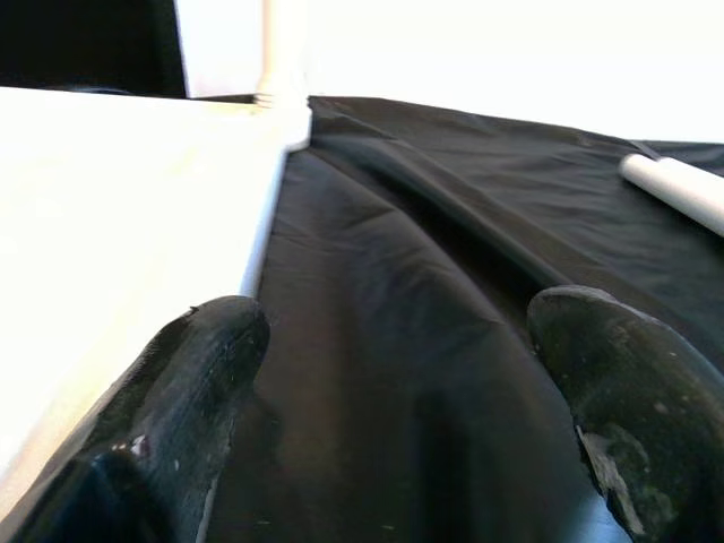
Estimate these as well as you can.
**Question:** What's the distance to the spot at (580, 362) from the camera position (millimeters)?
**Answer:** around 82 mm

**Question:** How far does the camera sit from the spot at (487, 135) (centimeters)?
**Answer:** around 51.1 cm

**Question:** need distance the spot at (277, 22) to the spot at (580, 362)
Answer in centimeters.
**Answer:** around 37.7 cm

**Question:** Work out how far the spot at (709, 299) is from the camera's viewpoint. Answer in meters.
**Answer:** around 0.257 m

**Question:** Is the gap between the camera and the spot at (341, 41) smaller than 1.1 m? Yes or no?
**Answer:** yes

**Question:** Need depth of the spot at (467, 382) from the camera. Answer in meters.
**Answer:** around 0.167 m

